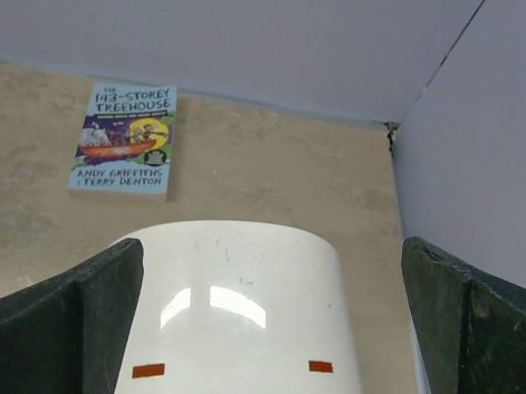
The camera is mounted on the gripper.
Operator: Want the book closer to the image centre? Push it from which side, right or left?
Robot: Left.
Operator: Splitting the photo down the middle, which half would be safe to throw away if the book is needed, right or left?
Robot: Right.
